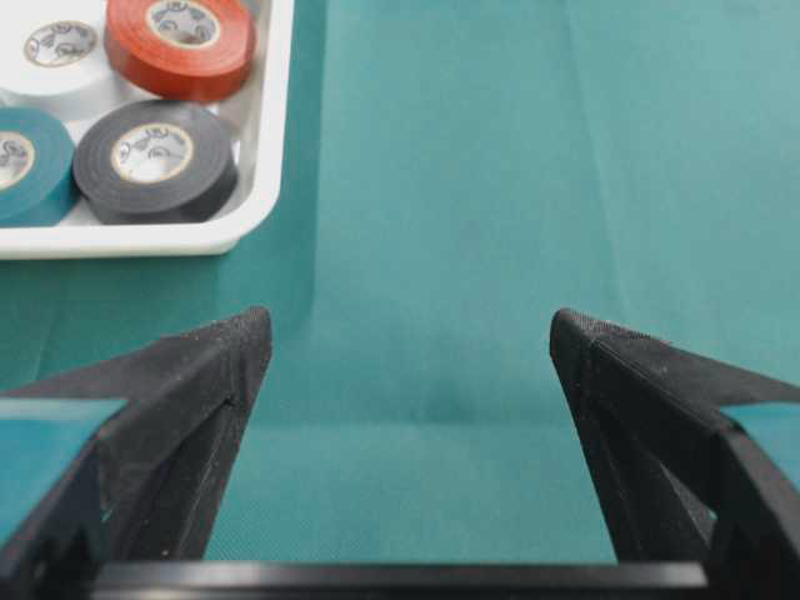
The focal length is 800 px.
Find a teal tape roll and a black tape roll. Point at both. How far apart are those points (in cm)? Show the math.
Teal tape roll: at (38, 149), depth ~ 36.8 cm
Black tape roll: at (154, 163), depth ~ 38.9 cm
Difference in the image plane ~ 4.8 cm
Depth difference = 38.9 - 36.8 = 2.1 cm
Total distance = sqrt(difference in the image plane**2 + depth difference**2) = sqrt(4.8**2 + 2.1**2) = 5.2 cm
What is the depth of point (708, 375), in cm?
11.4
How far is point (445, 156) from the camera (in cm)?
39.2
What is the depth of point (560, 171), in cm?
38.6
